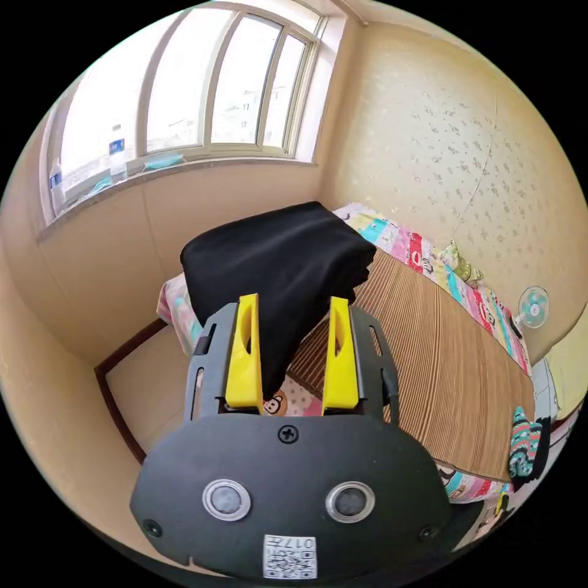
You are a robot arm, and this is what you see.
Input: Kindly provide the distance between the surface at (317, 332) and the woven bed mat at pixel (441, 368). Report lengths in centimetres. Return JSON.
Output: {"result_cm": 54.0}
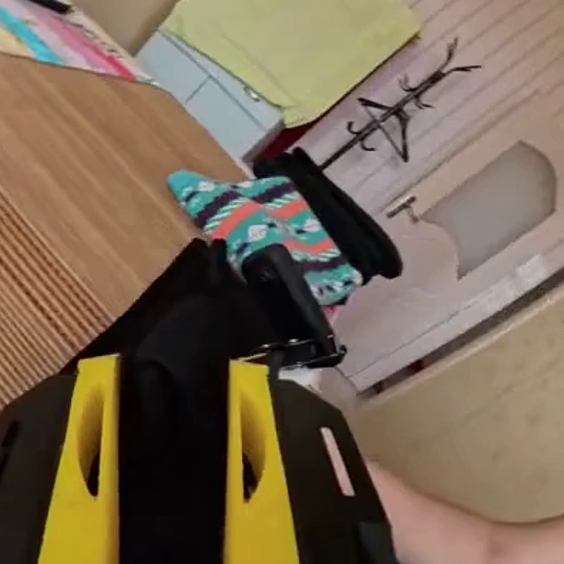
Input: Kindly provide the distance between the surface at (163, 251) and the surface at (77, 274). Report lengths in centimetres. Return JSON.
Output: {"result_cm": 21.8}
